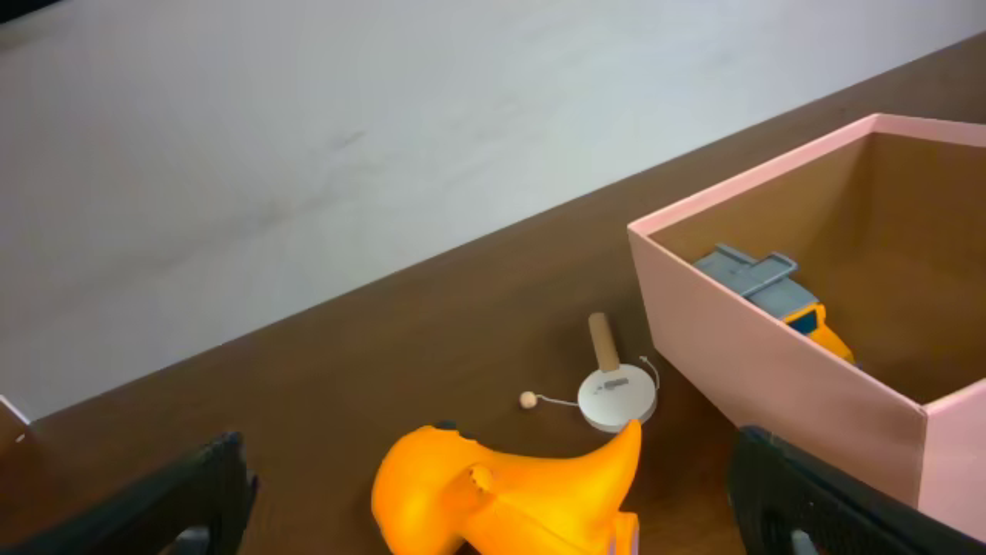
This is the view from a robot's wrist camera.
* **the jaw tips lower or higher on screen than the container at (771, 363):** lower
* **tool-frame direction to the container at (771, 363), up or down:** down
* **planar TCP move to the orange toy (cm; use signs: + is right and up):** [1, -11]
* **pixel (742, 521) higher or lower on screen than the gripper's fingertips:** lower
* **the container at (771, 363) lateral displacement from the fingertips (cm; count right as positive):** 12
